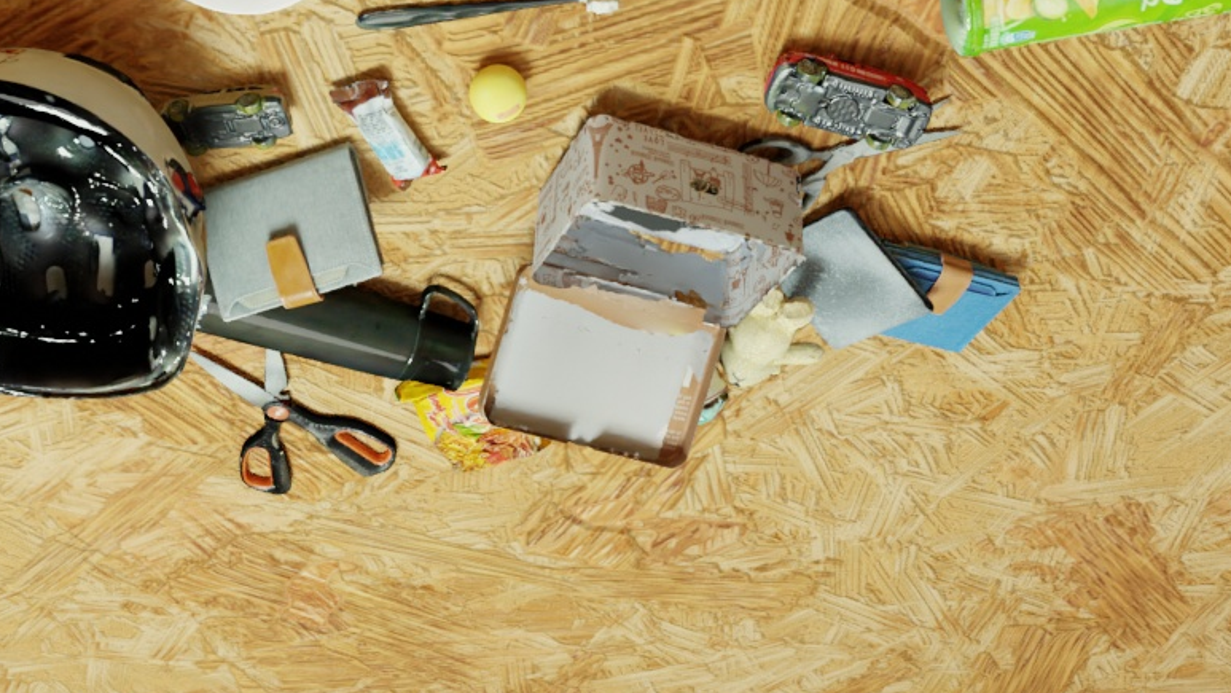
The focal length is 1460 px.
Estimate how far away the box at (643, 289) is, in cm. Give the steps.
Edges: (696, 141), (605, 452)
Actual span across the line of sight ~ 24.7 cm
Apparent span = sqrt((696 - 605)**2 + (452 - 141)**2) = 324 px
Distance = focal length * actual span / apparent span = 1460 * 24.7 / 324 = 111.3 cm
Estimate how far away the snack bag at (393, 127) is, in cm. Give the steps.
Edges: (351, 80), (423, 177)
Actual span across the line of sight ~ 8.6 cm
Apparent span = sqrt((423 - 351)**2 + (177 - 80)**2) = 121 px
Distance = focal length * actual span / apparent span = 1460 * 8.6 / 121 = 103.8 cm
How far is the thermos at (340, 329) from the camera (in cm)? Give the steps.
Edges: (208, 306), (475, 348)
Actual span across the line of sight ~ 21.6 cm
Apparent span = sqrt((475 - 208)**2 + (348 - 306)**2) = 270 px
Distance = focal length * actual span / apparent span = 1460 * 21.6 / 270 = 116.8 cm
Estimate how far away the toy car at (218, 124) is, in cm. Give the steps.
Edges: (169, 126), (289, 114)
Actual span across the line of sight ~ 8.4 cm
Apparent span = sqrt((289 - 169)**2 + (126 - 114)**2) = 121 px
Distance = focal length * actual span / apparent span = 1460 * 8.4 / 121 = 101.4 cm
